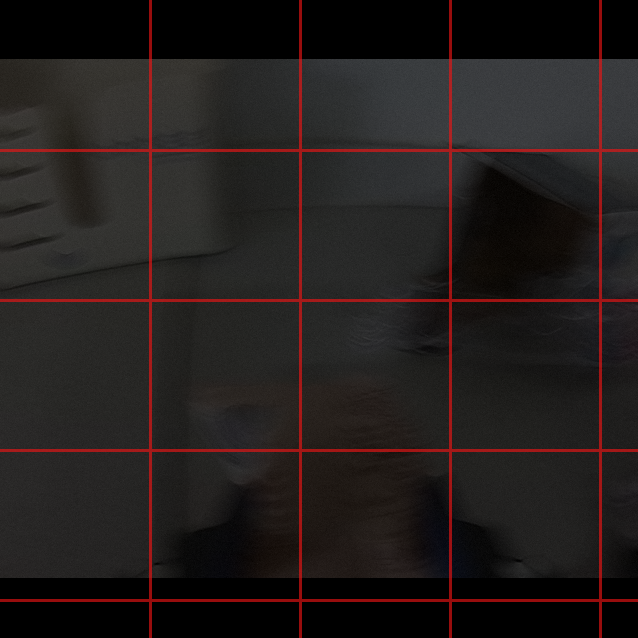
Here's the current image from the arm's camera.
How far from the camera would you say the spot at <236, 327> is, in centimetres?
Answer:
21.9
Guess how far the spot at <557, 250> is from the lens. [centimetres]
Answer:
19.4
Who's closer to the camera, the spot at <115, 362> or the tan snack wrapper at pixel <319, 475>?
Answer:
tan snack wrapper at pixel <319, 475>
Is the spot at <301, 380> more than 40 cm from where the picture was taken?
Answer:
No.
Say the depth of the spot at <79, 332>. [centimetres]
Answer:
21.2
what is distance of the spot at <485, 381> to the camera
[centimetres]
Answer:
19.6
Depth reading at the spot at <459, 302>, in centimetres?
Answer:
19.3
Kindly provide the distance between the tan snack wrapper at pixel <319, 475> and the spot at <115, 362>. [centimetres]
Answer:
13.9
